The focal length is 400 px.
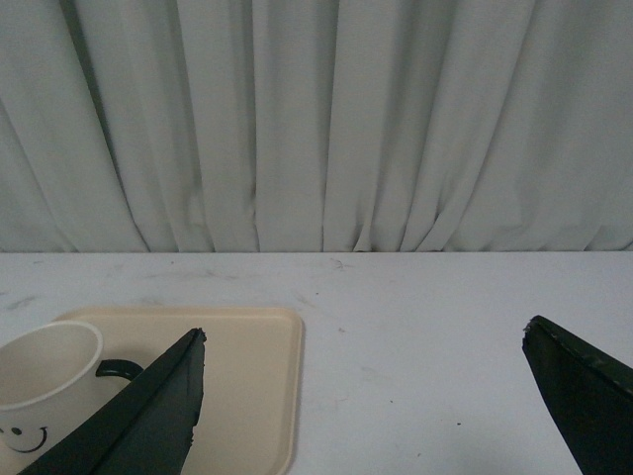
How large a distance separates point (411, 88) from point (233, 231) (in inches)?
12.69

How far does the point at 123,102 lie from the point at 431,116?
0.39 m

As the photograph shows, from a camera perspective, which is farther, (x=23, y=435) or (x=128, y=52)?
(x=128, y=52)

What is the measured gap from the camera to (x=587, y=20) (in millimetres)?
433

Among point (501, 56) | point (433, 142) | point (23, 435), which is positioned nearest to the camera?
point (23, 435)

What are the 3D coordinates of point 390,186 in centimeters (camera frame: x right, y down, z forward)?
(10.3, -7.8, 55.3)

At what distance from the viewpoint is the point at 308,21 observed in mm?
428

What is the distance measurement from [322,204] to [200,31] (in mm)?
265

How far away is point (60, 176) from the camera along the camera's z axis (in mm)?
539

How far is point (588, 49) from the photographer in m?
0.45

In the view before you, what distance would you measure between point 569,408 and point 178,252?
621 millimetres

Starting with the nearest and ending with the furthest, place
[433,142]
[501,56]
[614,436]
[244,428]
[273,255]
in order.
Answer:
[614,436] → [244,428] → [501,56] → [433,142] → [273,255]

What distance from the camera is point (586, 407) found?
7.9 cm

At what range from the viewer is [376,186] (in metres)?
0.54

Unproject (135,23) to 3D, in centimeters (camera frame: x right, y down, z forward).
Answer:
(-19.7, -23.7, 42.1)

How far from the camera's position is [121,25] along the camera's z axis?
16.84 inches

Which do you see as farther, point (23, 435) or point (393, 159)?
point (393, 159)

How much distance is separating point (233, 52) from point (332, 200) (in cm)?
22.6

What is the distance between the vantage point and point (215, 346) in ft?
1.49

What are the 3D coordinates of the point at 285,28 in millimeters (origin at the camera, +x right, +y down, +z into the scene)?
(-35, -235, 429)

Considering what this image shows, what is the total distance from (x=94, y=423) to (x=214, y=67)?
45.5 centimetres

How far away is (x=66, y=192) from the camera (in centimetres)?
55.6
